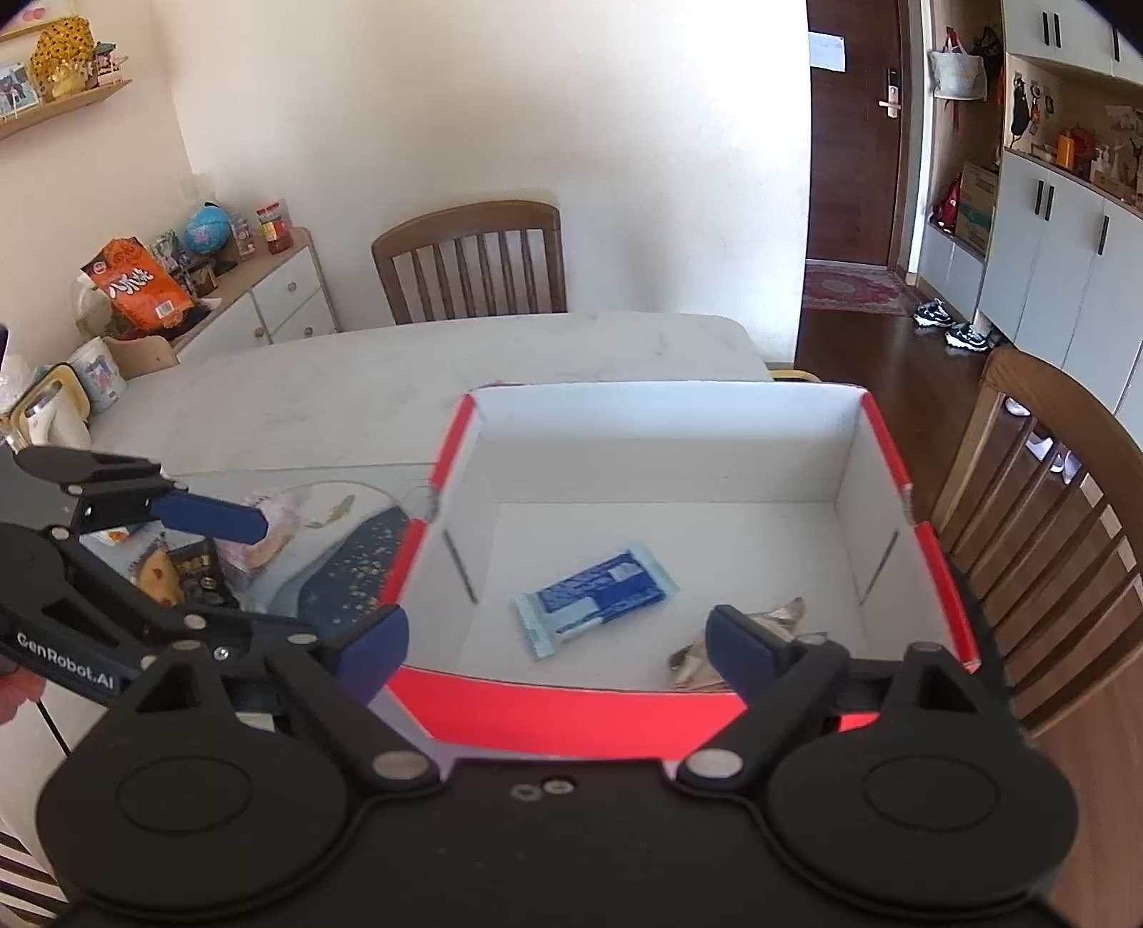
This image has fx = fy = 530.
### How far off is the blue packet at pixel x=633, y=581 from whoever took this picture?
348 mm

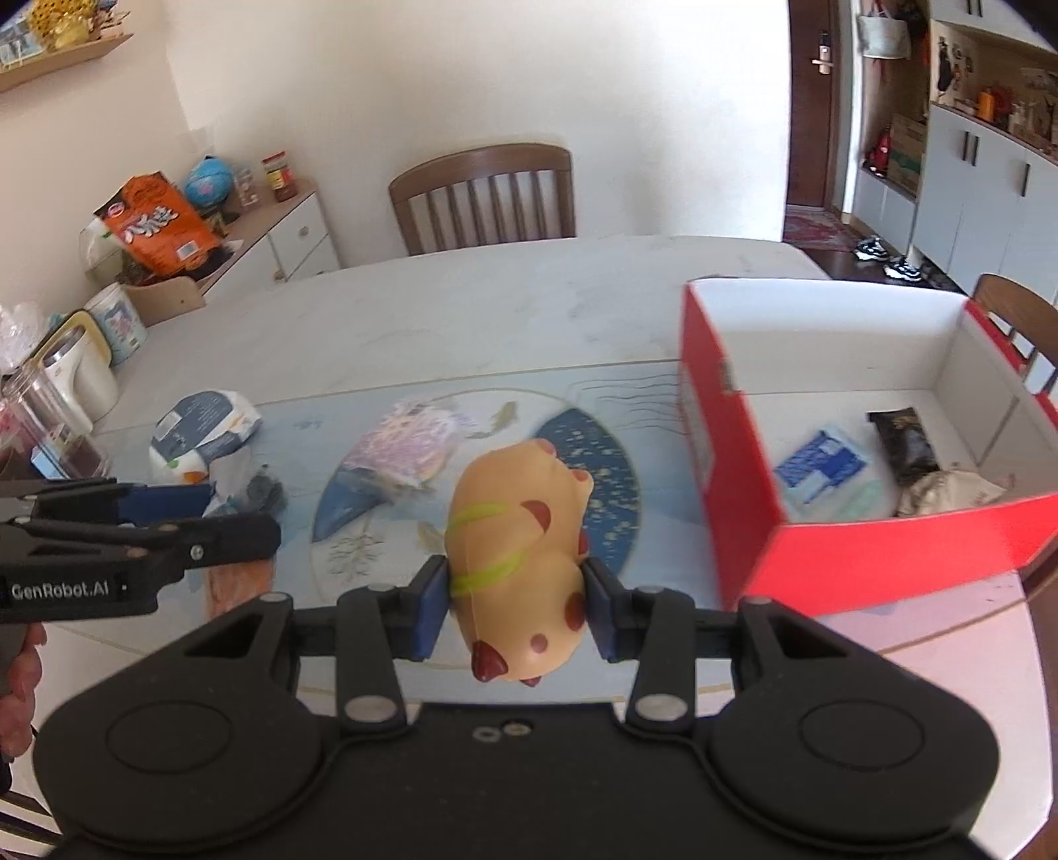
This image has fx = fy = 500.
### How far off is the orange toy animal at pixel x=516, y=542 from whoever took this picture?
130 mm

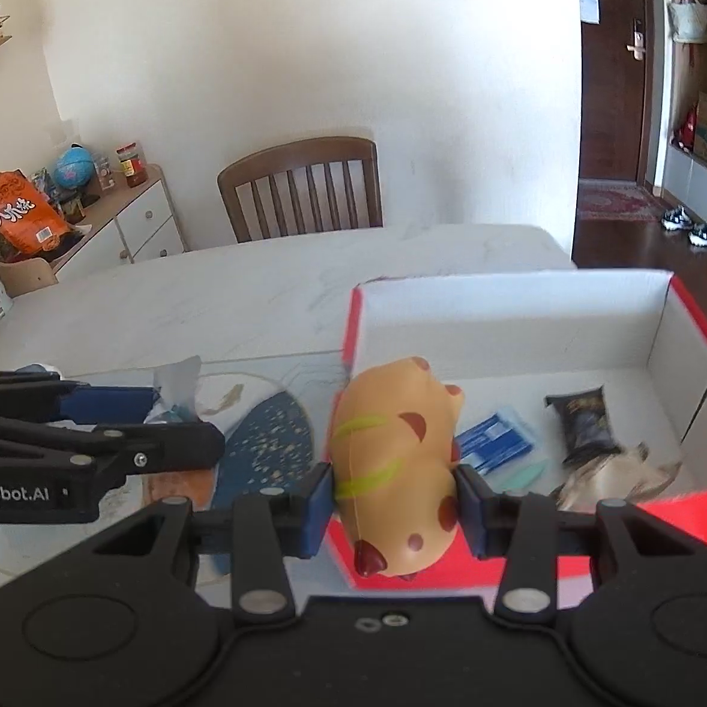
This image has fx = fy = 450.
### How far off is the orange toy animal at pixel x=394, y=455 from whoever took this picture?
130 mm

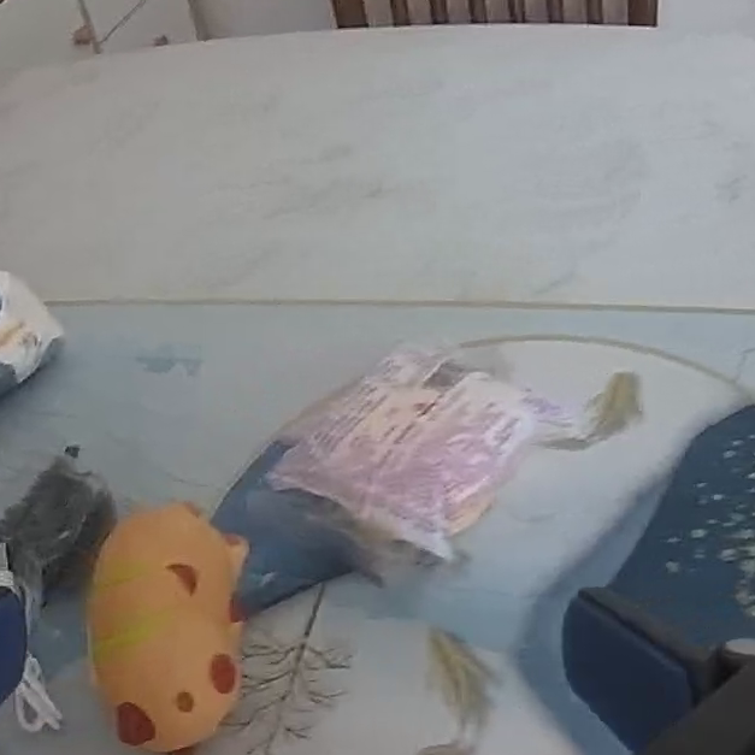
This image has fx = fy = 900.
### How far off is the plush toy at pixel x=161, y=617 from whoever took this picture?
257 mm

